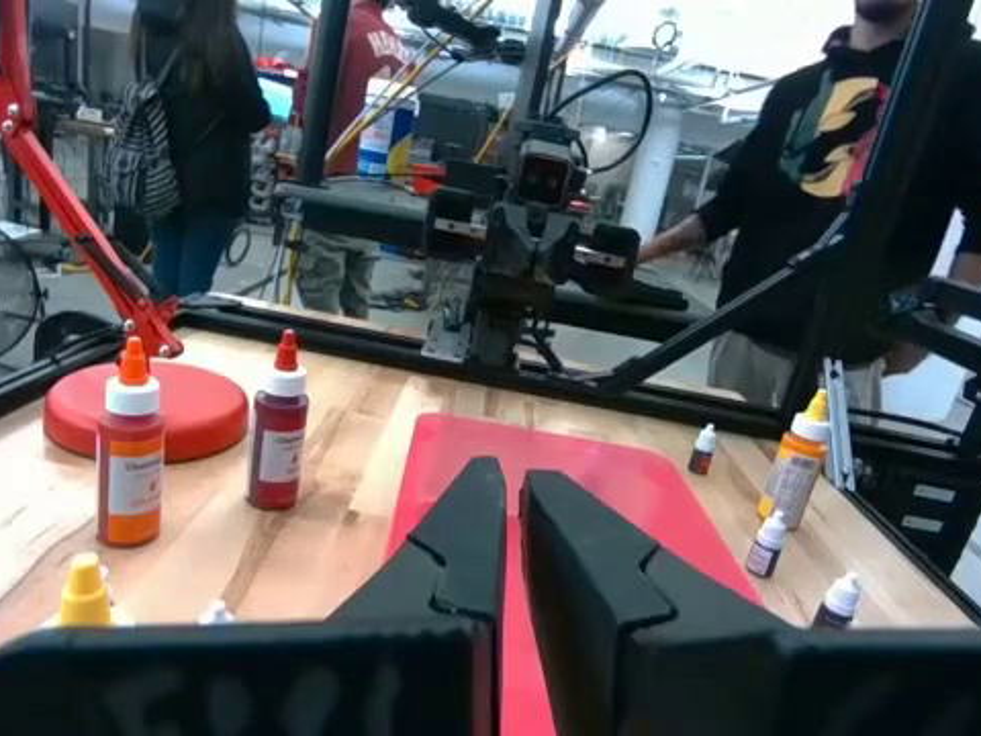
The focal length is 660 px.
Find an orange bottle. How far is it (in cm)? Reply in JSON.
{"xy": [129, 440], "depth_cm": 36.2}
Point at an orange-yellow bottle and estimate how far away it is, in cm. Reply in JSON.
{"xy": [802, 456], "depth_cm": 50.8}
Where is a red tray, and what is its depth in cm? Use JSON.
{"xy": [628, 477], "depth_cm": 50.6}
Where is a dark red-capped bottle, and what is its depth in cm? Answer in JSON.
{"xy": [283, 397], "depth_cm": 42.2}
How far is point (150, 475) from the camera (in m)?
0.377
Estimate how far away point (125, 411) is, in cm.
35.8
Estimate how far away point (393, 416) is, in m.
0.629
